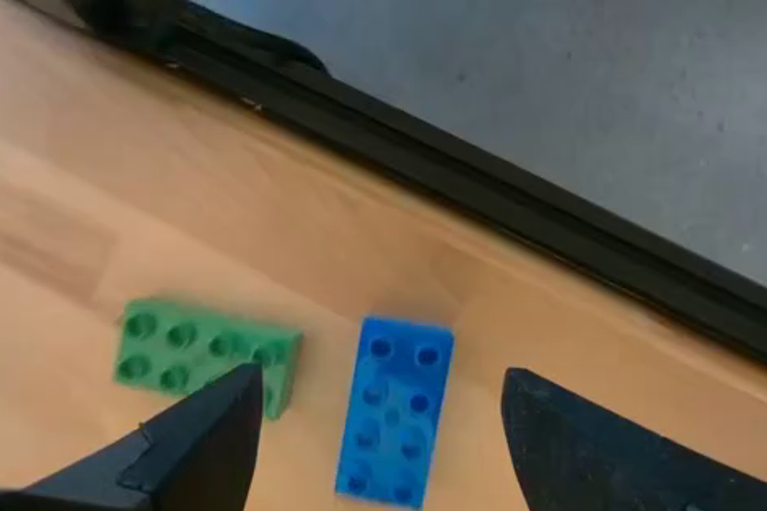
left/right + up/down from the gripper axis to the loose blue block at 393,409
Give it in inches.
Correction is 0.4 inches to the right and 2.1 inches down.
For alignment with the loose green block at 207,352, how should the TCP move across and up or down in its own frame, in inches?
The alignment correction needed for the loose green block at 207,352 in the gripper frame is 2.5 inches to the left and 1.5 inches down.
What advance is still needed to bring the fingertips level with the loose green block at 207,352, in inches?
Looks like 3.8 inches.
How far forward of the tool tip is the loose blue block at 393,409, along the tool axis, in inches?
3.0 inches.
